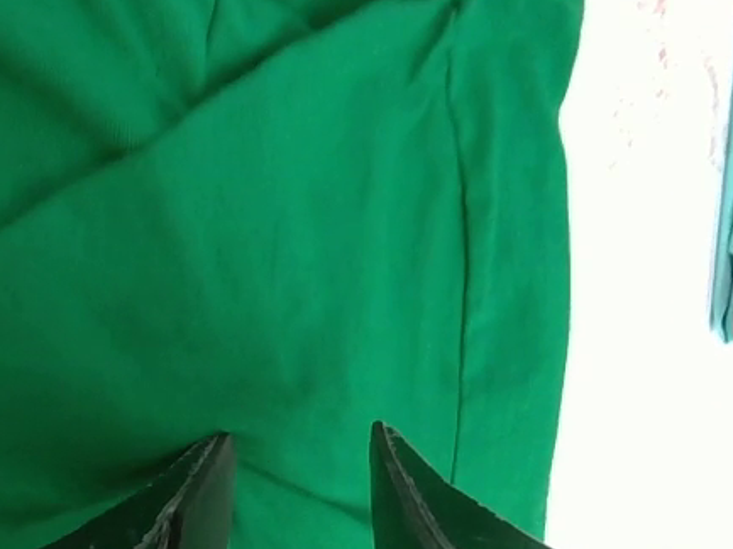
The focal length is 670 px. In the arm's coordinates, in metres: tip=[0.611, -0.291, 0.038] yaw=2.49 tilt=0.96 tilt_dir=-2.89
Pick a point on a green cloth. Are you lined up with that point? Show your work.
Green cloth: at (100, 209)
Going straight down, the gripper lands at: (281, 434)
Gap right in the image ≈ -0.041 m
Gap up in the image ≈ 0.050 m
Image right, in the arm's axes = (cos(yaw), sin(yaw)) = (cos(2.49), sin(2.49)) = (-0.795, 0.606)
Image up, in the arm's axes = (-sin(yaw), cos(yaw)) = (-0.606, -0.795)
Move = gap right * image right + gap up * image up = -0.041 * (-0.795, 0.606) + 0.050 * (-0.606, -0.795) = (0.002, -0.065) m
Target = tip + move = (0.611, -0.291) + (0.002, -0.065) = (0.613, -0.356) m
Distance to move = sqrt(0.002^2 + (-0.065)^2) = 0.065 m
Lined up (within 0.02 m)? 0.065 >= 0.02, so no
